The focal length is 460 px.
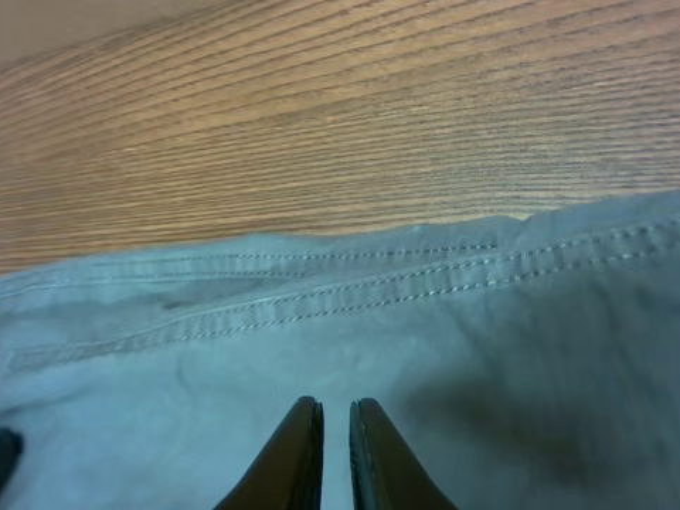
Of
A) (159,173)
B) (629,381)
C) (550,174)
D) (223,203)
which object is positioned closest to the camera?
(629,381)

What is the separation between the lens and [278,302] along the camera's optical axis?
0.183 meters

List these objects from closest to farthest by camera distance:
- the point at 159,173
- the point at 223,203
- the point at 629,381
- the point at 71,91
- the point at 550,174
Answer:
the point at 629,381 → the point at 550,174 → the point at 223,203 → the point at 159,173 → the point at 71,91

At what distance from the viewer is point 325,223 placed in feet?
0.613

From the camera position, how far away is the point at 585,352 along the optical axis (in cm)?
14.3

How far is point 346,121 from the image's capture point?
19.6cm

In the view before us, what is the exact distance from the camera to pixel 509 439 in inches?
5.70

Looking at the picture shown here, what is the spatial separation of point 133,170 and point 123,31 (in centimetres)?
9.5

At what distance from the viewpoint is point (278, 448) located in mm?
69

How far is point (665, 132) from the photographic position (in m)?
0.149

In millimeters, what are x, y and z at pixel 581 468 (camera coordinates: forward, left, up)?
(137, -72, -63)

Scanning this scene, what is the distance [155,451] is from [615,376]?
172 millimetres

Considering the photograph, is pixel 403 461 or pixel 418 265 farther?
pixel 418 265

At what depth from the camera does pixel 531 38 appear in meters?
0.175

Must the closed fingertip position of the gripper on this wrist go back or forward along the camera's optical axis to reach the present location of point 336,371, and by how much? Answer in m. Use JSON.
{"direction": "forward", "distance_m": 0.076}

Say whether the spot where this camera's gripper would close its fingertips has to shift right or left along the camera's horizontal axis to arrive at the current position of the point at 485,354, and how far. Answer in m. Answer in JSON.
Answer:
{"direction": "right", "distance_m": 0.050}

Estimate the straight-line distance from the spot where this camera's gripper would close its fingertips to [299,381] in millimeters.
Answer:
82

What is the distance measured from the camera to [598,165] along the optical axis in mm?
154

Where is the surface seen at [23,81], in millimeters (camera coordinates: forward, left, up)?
(302, 212, 116)

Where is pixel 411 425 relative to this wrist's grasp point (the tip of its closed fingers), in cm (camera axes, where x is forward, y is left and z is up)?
(6.2, -2.6, -2.4)

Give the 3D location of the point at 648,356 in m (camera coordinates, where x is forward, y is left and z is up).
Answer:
(0.137, -0.092, -0.030)

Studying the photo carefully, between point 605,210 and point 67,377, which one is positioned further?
point 67,377

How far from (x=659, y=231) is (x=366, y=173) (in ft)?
0.335

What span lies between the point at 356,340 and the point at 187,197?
4.30 inches

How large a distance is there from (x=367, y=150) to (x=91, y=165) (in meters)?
0.162

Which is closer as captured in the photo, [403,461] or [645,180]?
[403,461]

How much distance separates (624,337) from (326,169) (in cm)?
12.3
